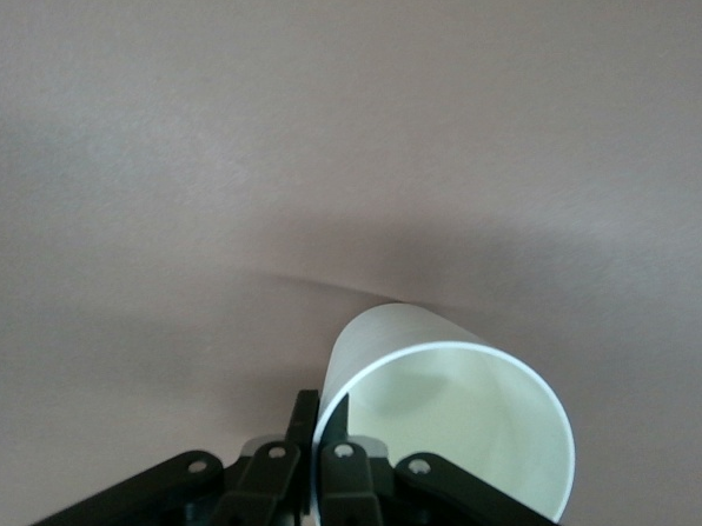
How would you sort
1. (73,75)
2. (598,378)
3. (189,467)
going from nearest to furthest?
1. (189,467)
2. (73,75)
3. (598,378)

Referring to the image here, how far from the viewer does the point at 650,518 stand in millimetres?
232

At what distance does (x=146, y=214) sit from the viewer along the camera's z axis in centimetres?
19.9

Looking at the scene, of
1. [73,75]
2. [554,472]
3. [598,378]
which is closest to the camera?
[554,472]

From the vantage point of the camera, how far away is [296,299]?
0.681ft

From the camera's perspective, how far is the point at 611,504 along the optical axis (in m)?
0.23

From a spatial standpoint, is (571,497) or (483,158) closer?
(483,158)

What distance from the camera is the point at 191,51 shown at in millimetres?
192

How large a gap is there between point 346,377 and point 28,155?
16.9cm

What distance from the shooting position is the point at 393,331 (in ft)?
0.52

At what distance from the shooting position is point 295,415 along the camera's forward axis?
0.14 m

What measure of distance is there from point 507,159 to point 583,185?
3.8 cm

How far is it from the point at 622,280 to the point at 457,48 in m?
0.13

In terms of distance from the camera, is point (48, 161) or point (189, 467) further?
point (48, 161)

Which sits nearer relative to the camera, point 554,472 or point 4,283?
point 554,472

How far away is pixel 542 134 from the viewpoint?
0.20 metres

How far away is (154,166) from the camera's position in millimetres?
197

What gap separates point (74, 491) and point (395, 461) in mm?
152

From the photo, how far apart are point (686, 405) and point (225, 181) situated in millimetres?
247

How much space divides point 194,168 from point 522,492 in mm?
179

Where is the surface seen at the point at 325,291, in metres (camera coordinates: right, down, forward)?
(-0.012, 0.013, 0.208)

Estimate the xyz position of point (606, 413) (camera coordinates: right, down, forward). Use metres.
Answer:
(0.126, 0.074, 0.224)

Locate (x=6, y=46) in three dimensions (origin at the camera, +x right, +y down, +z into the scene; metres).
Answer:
(-0.143, -0.090, 0.188)
